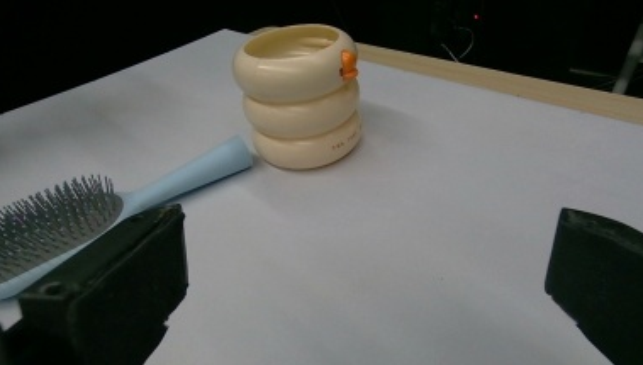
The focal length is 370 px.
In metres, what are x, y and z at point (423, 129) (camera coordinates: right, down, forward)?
(0.098, -0.050, 0.352)

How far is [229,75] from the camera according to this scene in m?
0.526

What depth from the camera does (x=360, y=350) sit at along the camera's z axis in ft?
0.641

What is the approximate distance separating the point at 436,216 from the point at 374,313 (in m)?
0.090

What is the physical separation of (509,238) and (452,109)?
0.176 m

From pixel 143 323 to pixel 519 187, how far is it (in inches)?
10.81

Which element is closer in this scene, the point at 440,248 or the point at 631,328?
the point at 631,328

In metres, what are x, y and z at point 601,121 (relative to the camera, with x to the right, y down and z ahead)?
(0.251, -0.055, 0.324)

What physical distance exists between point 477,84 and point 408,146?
0.627 feet

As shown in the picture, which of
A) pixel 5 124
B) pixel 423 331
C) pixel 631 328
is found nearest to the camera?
pixel 631 328

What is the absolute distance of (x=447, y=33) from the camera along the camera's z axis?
1552 mm

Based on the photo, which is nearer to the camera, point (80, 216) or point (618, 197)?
point (618, 197)

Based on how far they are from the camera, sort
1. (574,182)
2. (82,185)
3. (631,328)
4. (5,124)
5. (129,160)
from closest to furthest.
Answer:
(631,328) < (574,182) < (82,185) < (129,160) < (5,124)

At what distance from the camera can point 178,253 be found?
83mm

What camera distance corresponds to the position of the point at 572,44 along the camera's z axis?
1230mm

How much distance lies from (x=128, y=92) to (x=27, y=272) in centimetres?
34.2

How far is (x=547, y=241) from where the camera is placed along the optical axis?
23.1 centimetres

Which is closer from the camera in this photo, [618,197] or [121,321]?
[121,321]

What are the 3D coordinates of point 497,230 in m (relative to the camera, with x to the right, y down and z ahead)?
(0.119, 0.032, 0.245)

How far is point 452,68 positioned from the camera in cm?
49.7

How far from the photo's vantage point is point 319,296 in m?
0.226

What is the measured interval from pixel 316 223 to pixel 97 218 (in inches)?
6.57

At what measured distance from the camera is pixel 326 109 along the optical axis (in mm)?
290
